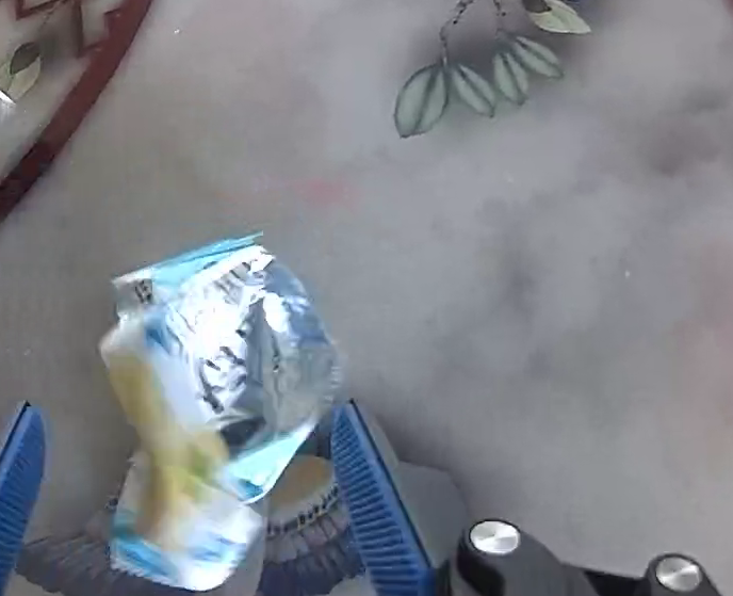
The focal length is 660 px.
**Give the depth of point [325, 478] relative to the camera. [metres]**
0.168 metres.

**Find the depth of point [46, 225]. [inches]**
7.3 inches or so.

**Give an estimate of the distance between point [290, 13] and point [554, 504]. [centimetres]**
I get 17.1 centimetres.

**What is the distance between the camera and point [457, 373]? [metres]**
It's 0.174 metres away.

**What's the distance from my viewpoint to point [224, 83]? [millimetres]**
Point [224, 83] sits about 198 millimetres away.

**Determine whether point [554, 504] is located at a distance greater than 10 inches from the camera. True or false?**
false

